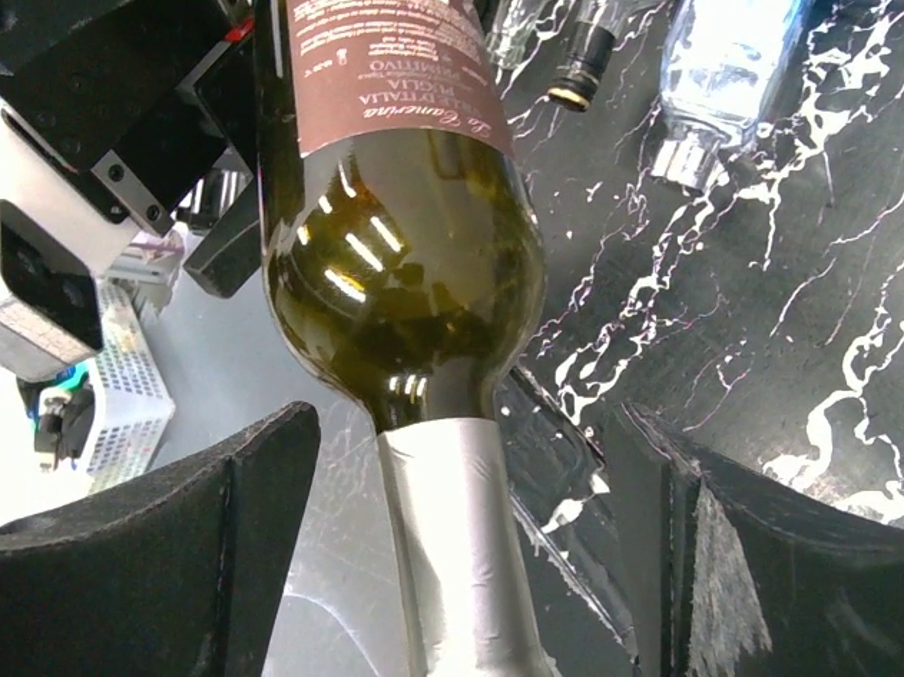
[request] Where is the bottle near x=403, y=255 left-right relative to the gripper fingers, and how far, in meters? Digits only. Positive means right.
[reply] -0.011
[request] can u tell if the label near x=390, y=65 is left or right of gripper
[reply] left
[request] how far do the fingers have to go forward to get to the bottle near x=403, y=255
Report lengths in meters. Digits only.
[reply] 0.016
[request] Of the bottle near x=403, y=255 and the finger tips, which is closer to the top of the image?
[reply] the bottle near x=403, y=255
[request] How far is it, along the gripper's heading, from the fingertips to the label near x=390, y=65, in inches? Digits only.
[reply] 2.5
